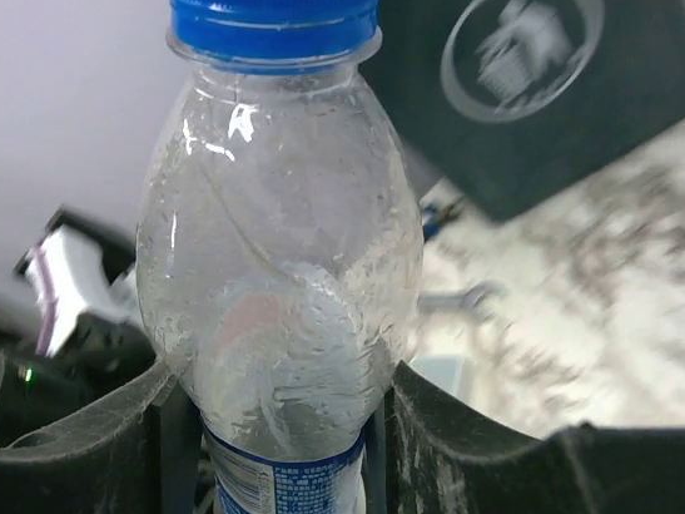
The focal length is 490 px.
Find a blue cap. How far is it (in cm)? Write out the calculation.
Location: (267, 18)
Edge pixels: (172, 17), (376, 17)
Size in the image = 376 − 172 = 204 px
True size ≈ 3.1 cm
Distance from the camera = focal length × true size / size in the image = 490 × 3.1 / 204 = 7.4 cm
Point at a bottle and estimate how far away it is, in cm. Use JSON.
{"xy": [281, 226], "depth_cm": 7.9}
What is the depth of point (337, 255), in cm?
8.1
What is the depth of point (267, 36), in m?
0.070
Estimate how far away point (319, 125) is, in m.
0.077
